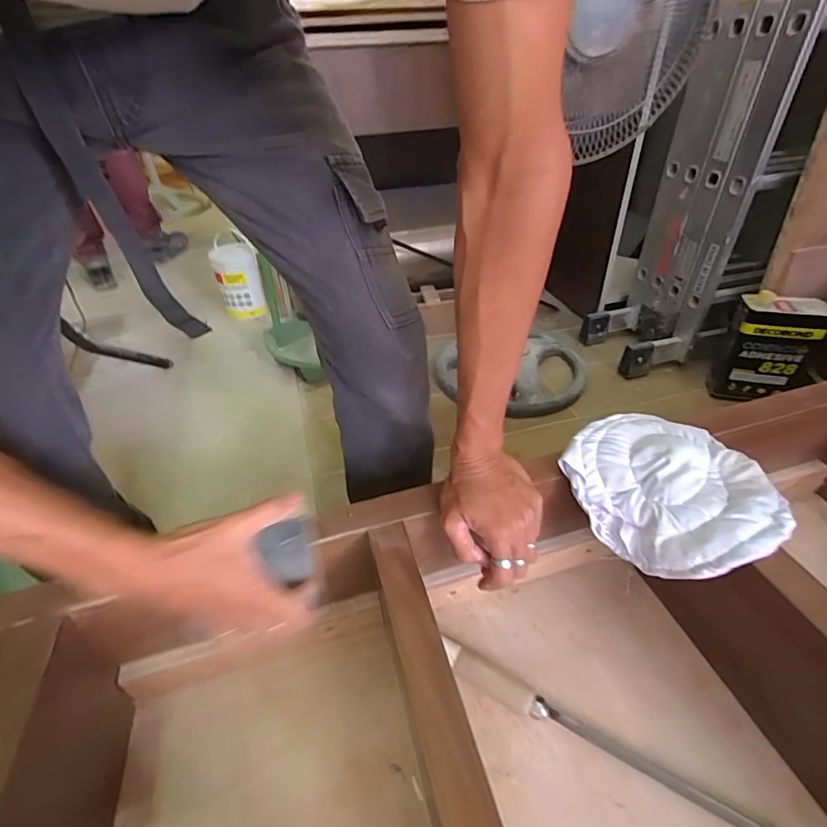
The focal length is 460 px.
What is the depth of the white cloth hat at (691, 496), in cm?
46.1
